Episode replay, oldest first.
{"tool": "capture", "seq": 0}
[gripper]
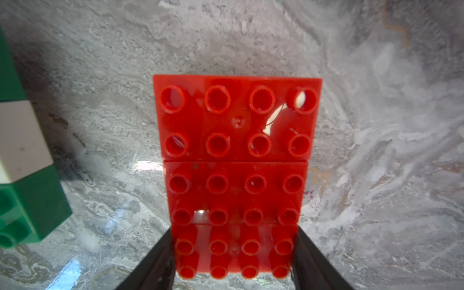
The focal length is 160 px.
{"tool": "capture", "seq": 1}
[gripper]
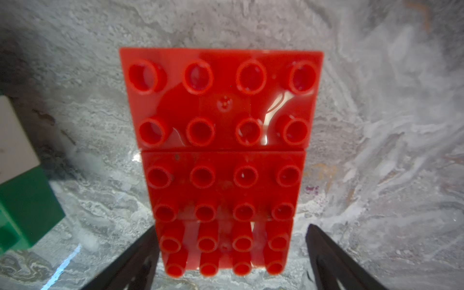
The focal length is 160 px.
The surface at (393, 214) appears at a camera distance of 127 millimetres.
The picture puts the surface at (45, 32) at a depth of 78 millimetres.
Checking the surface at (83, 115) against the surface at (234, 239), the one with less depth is the surface at (234, 239).
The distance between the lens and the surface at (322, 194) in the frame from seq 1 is 118 millimetres.
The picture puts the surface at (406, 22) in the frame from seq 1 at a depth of 82 millimetres.
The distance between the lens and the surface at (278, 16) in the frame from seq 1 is 79 millimetres.
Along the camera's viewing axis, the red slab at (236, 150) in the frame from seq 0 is 66 millimetres out.
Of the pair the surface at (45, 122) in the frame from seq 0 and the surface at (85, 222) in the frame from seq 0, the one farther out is the surface at (85, 222) in the frame from seq 0.
